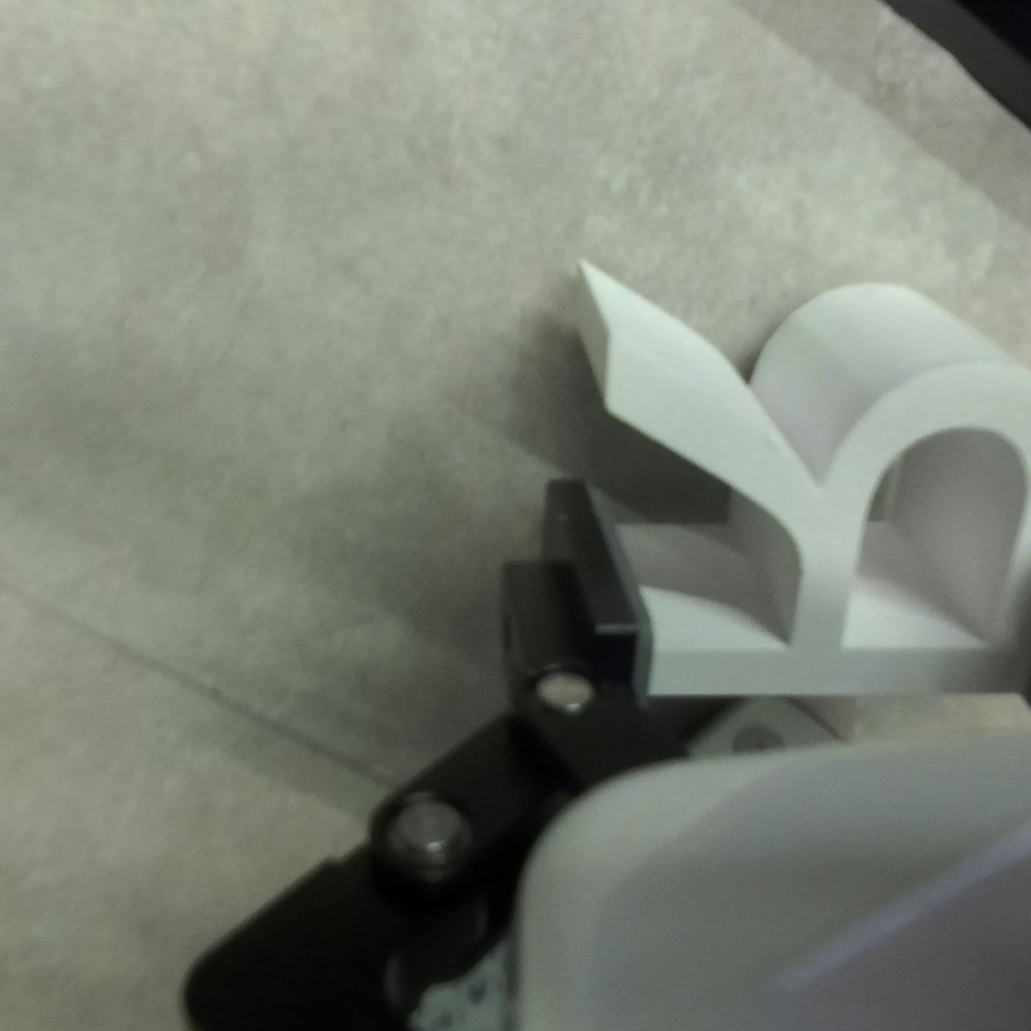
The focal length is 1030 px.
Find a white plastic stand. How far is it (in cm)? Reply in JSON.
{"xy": [894, 445], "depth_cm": 13.3}
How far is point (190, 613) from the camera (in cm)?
20.2
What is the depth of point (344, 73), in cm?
15.6
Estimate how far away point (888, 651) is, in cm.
14.7
